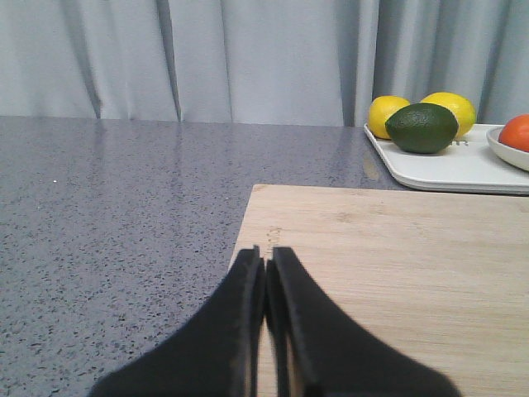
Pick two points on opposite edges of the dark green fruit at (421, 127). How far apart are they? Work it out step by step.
Real span ≈ 6.3 cm
Edges: (421, 103), (421, 153)
Span in the image = 153 - 103 = 50 px
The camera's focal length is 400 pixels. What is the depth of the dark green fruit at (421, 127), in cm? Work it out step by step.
Depth = focal length * real span / span in the image = 400 * 6.3 / 50 = 50.4 cm
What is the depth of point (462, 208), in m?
0.349
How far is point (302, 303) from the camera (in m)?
0.086
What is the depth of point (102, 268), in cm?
28.5
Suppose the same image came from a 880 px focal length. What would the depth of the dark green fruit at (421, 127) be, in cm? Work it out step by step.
Depth = focal length * real span / span in the image = 880 * 6.3 / 50 = 110.9 cm
